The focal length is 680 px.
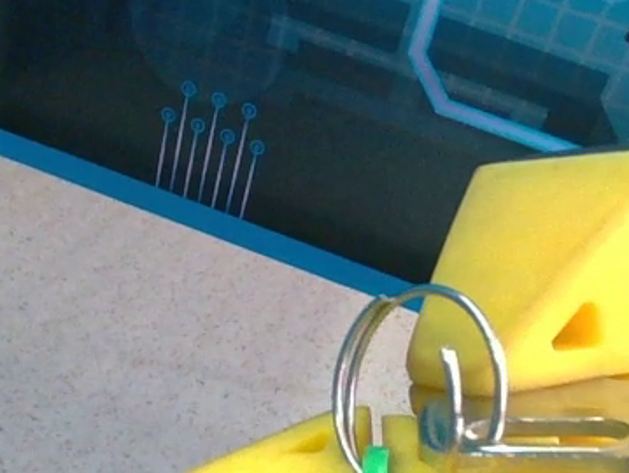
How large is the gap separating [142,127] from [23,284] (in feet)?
0.811

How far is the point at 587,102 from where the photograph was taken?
2.103ft

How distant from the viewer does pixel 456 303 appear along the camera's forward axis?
0.265ft

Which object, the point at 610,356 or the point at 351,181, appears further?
the point at 351,181

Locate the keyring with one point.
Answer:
(421, 310)

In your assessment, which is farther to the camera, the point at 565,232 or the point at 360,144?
the point at 360,144

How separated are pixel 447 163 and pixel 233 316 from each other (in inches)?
10.65

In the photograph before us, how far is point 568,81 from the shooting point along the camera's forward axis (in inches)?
25.09

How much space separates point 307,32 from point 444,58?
0.467ft

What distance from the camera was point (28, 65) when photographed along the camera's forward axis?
810mm

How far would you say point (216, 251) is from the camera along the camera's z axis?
74.4 centimetres

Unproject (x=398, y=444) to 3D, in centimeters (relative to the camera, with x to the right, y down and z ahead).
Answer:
(1.0, 2.4, 8.0)

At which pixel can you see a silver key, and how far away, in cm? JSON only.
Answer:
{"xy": [587, 426], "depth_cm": 6.6}

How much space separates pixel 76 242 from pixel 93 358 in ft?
0.527

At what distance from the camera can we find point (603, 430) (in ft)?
0.217

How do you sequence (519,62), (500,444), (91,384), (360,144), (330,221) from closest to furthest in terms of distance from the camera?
(500,444) → (91,384) → (519,62) → (360,144) → (330,221)

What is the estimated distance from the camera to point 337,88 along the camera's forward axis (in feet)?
2.329

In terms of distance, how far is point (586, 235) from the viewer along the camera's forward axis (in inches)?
2.89

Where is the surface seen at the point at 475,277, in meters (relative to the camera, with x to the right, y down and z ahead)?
(0.020, 0.005, 0.083)
